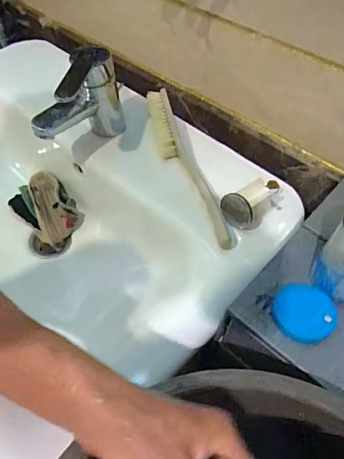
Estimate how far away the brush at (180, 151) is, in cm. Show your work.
Opposite edges: (148, 92), (224, 250)
Actual size across the line of sight: about 20.4 cm
Apparent size = sqrt((224 - 148)^2 + (250 - 92)^2) = 175 px
Focal length: about 420 px
Distance from the camera = focal length * actual size / apparent size = 420 * 20.4 / 175 = 49.0 cm
